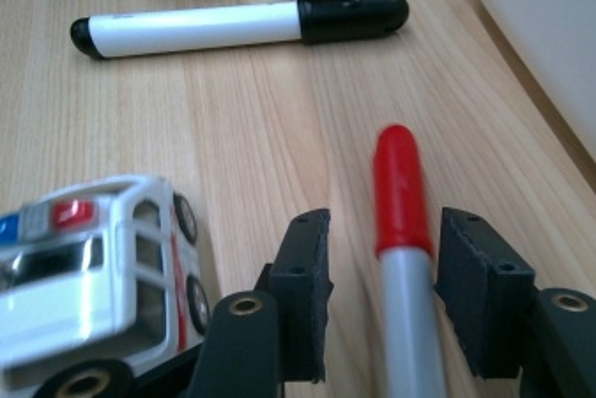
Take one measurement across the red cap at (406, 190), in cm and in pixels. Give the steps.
True size ≈ 1.6 cm
Edges: (376, 191), (423, 190)
Size in pixels = √((423 - 376)² + (191 - 190)²) = 47 px
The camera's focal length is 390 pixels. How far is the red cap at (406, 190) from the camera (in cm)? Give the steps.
Distance from the camera = focal length · true size / size in pixels = 390 · 1.6 / 47 = 13.3 cm
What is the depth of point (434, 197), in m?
0.14
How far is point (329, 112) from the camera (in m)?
0.15
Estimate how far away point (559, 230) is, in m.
0.13
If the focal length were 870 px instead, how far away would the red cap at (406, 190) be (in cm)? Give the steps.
Distance from the camera = focal length · true size / size in pixels = 870 · 1.6 / 47 = 29.6 cm
